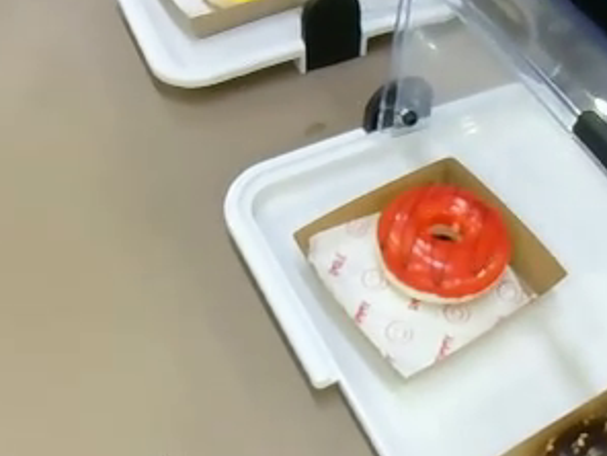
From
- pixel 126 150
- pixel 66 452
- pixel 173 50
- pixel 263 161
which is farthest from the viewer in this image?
pixel 173 50

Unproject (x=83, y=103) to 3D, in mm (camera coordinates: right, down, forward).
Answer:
(-193, -110, 628)

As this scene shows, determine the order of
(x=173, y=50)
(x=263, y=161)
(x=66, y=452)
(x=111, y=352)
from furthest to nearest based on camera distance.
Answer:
1. (x=173, y=50)
2. (x=263, y=161)
3. (x=111, y=352)
4. (x=66, y=452)

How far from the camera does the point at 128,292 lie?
20.13 inches

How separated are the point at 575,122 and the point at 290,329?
0.219 meters

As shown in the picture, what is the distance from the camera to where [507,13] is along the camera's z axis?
0.420 m

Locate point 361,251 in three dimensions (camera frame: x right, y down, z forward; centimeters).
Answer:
(4.1, 1.6, 51.8)

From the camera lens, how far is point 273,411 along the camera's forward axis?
0.457 meters

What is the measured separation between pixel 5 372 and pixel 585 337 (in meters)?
0.399

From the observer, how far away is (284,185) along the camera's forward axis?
54.1 centimetres

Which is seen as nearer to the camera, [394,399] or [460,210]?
[394,399]

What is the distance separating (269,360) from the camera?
18.86 inches

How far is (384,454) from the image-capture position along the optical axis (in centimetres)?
41.6

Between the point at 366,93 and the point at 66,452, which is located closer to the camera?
the point at 66,452

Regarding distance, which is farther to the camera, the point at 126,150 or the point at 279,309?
the point at 126,150

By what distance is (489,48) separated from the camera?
1.306 feet

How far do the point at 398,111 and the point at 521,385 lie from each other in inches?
8.49

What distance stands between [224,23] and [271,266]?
0.278m

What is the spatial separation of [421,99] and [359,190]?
8.2 cm

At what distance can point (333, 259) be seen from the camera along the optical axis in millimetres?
516

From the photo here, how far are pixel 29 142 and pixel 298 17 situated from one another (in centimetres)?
26.9

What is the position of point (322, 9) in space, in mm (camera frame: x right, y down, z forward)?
(14, -184, 608)

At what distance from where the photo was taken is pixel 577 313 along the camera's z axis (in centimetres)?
49.2
